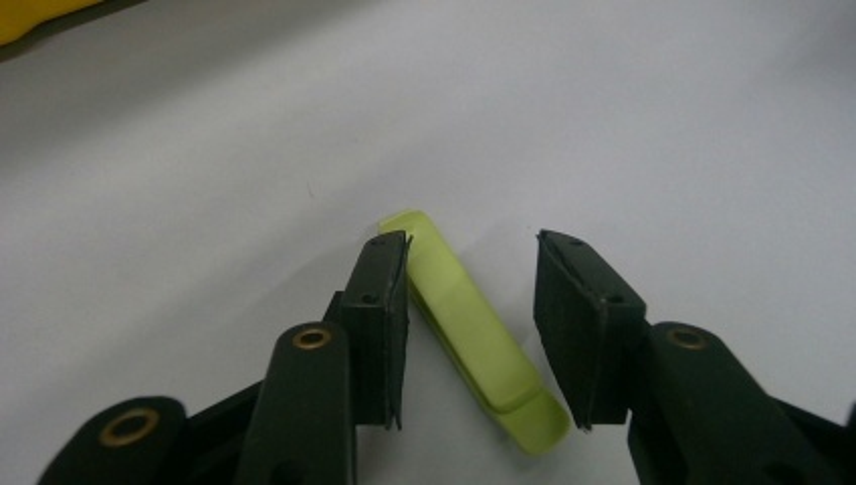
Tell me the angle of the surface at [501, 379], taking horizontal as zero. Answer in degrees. 8
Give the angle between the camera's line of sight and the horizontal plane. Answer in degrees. 61
